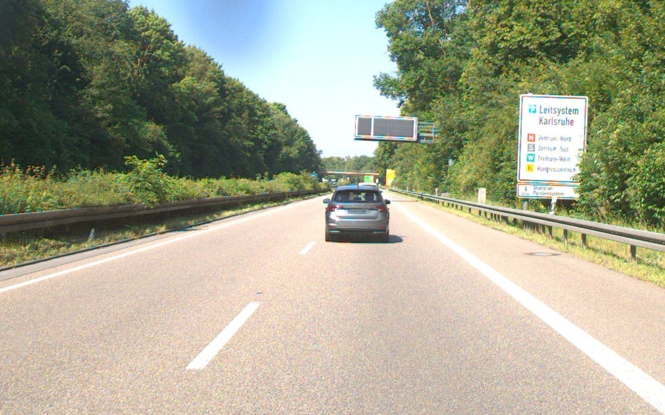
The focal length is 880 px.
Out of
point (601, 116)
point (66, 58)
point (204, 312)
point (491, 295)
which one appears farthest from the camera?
point (66, 58)

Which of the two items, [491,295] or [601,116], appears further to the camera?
[601,116]

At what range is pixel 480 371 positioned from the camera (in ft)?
23.5

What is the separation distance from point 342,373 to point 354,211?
14.9 m

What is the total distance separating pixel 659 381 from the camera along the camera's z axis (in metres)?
6.78

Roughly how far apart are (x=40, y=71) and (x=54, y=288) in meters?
71.1

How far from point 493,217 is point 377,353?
1175 inches

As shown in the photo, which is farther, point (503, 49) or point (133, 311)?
point (503, 49)

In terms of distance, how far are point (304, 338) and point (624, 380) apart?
3.19 metres

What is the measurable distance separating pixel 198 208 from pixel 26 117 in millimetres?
30687

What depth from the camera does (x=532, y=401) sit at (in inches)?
243

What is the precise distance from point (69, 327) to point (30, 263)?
23.6 ft

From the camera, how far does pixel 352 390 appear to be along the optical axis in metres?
6.58

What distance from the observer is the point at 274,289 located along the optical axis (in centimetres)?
1249

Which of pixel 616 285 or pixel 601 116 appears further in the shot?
pixel 601 116

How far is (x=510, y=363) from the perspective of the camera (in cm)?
756

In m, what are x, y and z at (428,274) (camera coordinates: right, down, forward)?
(1.62, 1.08, 14.73)

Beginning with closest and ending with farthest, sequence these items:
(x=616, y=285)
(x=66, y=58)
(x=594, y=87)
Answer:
(x=616, y=285) < (x=594, y=87) < (x=66, y=58)

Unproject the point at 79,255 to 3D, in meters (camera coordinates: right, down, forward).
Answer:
(-5.03, 0.91, 17.90)

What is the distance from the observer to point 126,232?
23.0 m

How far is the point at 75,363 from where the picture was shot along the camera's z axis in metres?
7.48

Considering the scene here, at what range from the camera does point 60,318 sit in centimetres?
980

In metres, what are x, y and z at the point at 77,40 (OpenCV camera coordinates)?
(-22.02, -13.84, 77.34)
